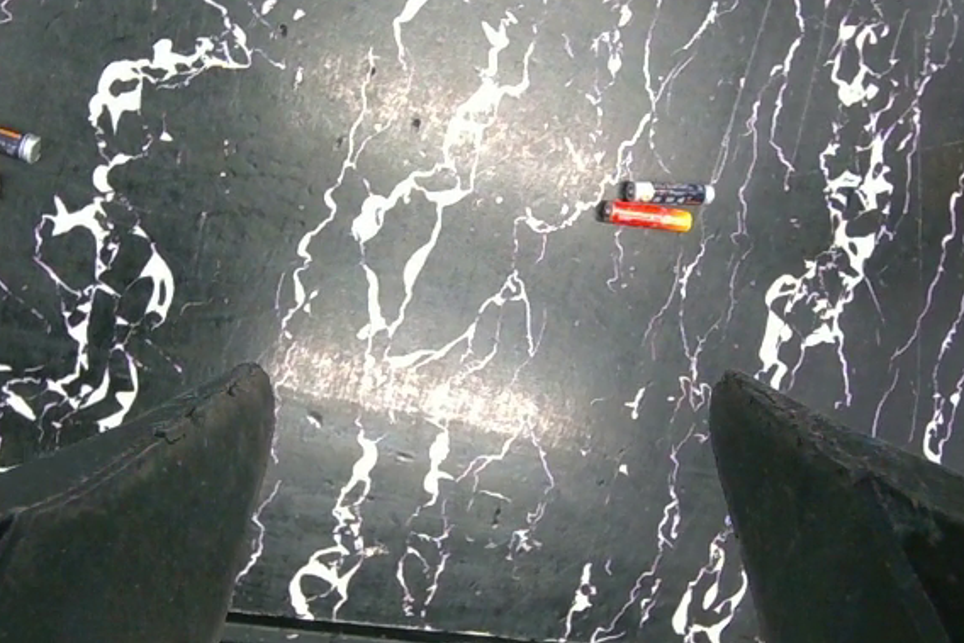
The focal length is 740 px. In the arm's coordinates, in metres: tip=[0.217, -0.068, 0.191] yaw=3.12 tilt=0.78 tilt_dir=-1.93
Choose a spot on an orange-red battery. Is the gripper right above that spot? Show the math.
Orange-red battery: pixel (632, 214)
Spot straight below the gripper: (365, 273)
Gap right in the image ≈ 0.121 m
Gap up in the image ≈ 0.025 m
Image right, in the arm's axes = (cos(yaw), sin(yaw)) = (cos(3.12), sin(3.12)) = (-1.000, 0.022)
Image up, in the arm's axes = (-sin(yaw), cos(yaw)) = (-0.022, -1.000)
Move = gap right × image right + gap up × image up = 0.121 × (-1.000, 0.022) + 0.025 × (-0.022, -1.000) = (-0.122, -0.022) m
New position = tip + move = (0.217, -0.068) + (-0.122, -0.022) = (0.095, -0.090) m
Length of the move = √((-0.122)² + (-0.022)²) = 0.124 m
Lined up (within 0.02 m)? 0.124 ≥ 0.02, so no
